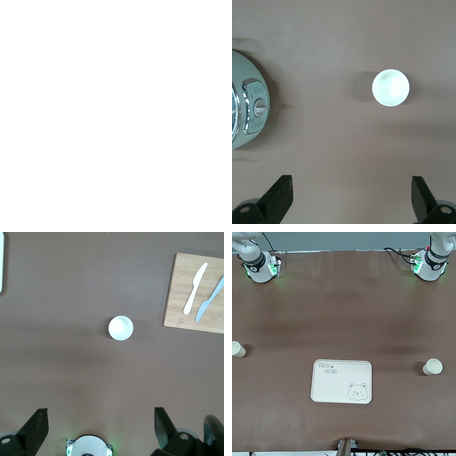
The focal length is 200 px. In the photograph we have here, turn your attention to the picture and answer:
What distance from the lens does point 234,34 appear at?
1.706 ft

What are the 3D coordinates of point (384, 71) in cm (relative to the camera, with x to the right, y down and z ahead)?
(8.5, -8.3, 41.3)

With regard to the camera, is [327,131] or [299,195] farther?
[299,195]

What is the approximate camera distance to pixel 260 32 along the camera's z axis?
0.51 meters

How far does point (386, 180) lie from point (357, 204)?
0.11 m

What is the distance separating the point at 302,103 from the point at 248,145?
0.651ft

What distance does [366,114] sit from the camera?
0.52 m

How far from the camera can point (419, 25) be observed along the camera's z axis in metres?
0.46

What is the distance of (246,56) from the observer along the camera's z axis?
1.731 ft

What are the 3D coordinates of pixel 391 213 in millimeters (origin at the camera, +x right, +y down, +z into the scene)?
(136, 289, 566)

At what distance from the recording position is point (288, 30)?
0.50 metres

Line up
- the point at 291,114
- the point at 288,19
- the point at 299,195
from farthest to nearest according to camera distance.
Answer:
the point at 299,195 → the point at 291,114 → the point at 288,19

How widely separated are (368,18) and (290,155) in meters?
0.41

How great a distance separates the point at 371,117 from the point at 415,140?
131 mm

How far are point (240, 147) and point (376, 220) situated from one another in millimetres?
431

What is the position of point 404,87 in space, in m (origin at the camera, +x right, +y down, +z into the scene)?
(0.131, -0.054, 0.427)

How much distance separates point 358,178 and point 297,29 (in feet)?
1.36

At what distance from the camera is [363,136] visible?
0.53m

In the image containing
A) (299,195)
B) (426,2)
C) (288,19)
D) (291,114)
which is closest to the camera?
(426,2)

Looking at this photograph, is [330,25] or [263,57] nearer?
[330,25]

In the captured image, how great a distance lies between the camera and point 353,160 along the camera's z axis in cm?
54.8

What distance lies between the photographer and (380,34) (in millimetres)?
474

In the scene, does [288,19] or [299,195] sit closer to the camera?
[288,19]
